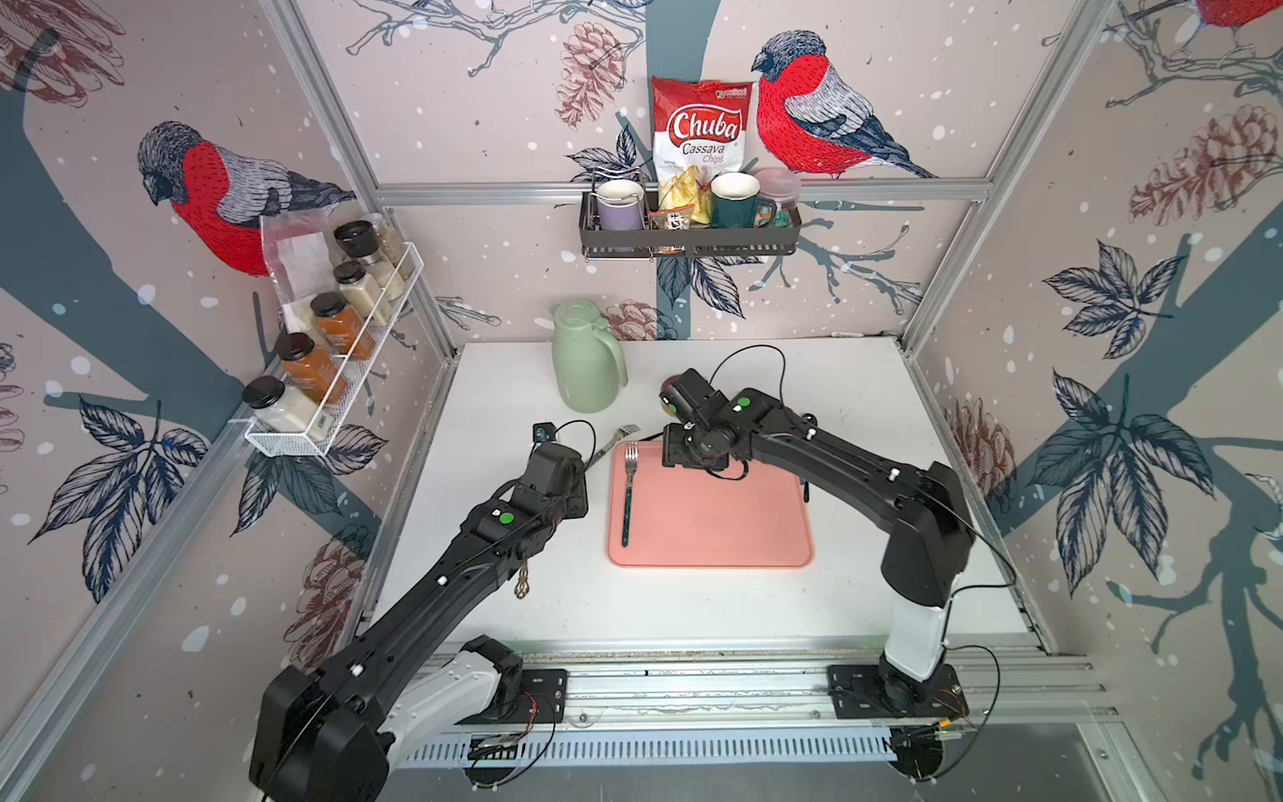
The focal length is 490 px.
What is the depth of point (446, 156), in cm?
90.2
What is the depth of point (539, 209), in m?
1.020
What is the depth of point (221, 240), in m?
0.639
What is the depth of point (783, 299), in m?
1.228
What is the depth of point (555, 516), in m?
0.633
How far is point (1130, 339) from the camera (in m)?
0.697
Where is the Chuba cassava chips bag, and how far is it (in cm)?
(702, 128), 80.6 cm
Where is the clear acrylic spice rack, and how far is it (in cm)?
(307, 429), 63.2 cm
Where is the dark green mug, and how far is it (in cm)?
(736, 204), 84.1 cm
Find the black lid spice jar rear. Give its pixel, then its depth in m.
(358, 238), 0.798 m
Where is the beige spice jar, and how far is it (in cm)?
(360, 290), 77.0 cm
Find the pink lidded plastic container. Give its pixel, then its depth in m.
(784, 186), 0.861 m
